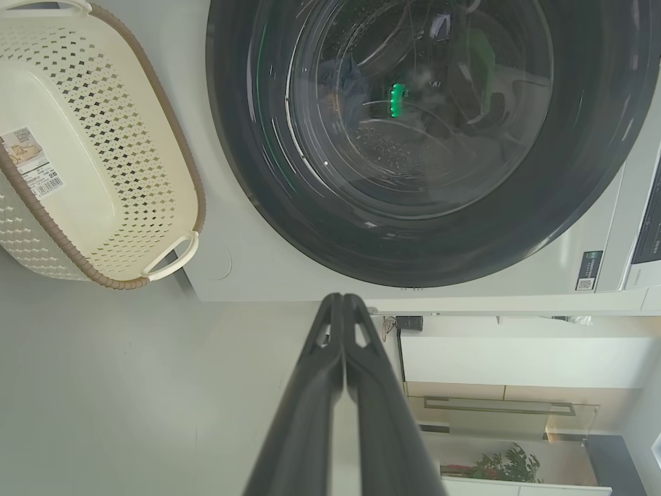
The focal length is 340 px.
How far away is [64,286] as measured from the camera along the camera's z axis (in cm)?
42.4

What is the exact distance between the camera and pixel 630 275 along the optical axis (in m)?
0.393

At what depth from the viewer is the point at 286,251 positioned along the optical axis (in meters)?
0.511

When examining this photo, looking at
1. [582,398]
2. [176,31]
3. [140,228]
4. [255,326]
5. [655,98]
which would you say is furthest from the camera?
[582,398]

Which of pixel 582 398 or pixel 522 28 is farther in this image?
pixel 582 398

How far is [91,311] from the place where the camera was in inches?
18.08

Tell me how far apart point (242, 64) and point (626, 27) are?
14.02 inches

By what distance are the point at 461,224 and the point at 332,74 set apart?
23.8 centimetres

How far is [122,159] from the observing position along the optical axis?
0.463 m

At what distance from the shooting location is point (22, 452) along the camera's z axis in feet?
1.200

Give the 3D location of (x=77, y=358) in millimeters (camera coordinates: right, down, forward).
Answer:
(-328, 144, 435)

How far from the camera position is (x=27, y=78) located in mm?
381

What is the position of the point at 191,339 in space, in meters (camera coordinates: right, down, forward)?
(-0.262, 0.175, 0.642)

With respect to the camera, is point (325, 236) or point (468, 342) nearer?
point (325, 236)

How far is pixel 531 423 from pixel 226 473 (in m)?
3.452

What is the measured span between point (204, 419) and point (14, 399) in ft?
1.186

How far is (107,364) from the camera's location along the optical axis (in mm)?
477

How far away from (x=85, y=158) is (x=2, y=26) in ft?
0.641

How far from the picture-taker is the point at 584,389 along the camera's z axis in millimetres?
2821

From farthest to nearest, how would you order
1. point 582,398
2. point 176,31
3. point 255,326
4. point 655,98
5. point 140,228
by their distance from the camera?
point 582,398 > point 255,326 > point 140,228 > point 176,31 > point 655,98

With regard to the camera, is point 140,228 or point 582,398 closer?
point 140,228

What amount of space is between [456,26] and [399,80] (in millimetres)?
78

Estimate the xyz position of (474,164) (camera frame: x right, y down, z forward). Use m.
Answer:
(0.172, -0.098, 0.396)
